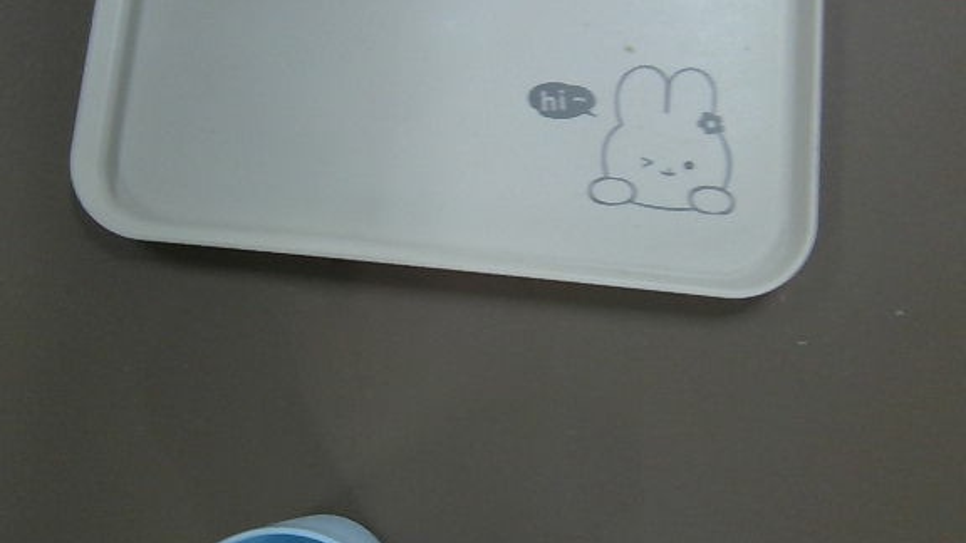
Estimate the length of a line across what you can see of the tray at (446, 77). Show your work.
Physical size ≈ 31.7 cm
Opposite edges: (85, 68), (821, 89)
Apparent size = √((821 - 85)² + (89 - 68)²) = 736 px
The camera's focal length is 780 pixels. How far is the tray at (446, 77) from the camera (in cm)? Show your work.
Depth = focal length × physical size / apparent size = 780 × 31.7 / 736 = 33.6 cm
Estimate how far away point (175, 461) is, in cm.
31.9
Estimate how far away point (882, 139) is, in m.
0.328
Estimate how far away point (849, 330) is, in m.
0.318
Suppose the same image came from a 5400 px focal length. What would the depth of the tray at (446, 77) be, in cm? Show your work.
Depth = focal length × physical size / apparent size = 5400 × 31.7 / 736 = 232.6 cm
